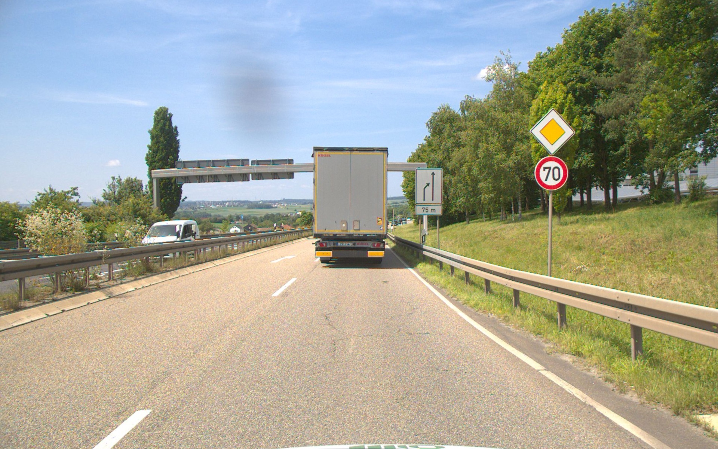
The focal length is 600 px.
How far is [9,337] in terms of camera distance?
323 inches

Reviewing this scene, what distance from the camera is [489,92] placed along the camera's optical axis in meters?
41.9

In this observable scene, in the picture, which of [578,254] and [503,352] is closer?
[503,352]

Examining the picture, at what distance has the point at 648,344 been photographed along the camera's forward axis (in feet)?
21.8

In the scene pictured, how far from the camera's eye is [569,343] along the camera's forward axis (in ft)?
24.4

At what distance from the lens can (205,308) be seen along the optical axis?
10.9 metres

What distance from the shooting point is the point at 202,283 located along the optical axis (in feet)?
50.7

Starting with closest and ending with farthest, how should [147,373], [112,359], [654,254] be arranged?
[147,373], [112,359], [654,254]

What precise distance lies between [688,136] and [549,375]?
59.6ft

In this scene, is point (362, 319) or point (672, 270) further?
point (672, 270)

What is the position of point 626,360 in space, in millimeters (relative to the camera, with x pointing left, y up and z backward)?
(-2689, -1363, -6194)

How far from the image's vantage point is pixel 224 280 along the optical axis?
1647cm

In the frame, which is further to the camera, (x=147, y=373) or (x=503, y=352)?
(x=503, y=352)

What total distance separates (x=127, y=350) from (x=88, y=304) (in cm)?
476

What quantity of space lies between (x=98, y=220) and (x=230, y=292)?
141ft

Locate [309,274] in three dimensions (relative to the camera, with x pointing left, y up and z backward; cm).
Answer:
(169, -155, -1840)

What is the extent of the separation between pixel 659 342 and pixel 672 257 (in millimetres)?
8442

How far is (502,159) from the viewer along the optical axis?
38435 millimetres

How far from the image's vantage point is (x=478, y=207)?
5310cm

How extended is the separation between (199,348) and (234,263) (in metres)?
16.2

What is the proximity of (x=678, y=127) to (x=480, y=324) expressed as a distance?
15.6 m

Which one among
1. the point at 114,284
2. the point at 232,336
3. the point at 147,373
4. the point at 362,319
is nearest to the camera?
the point at 147,373

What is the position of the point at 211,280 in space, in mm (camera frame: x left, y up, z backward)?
(4178, -1542, -16442)
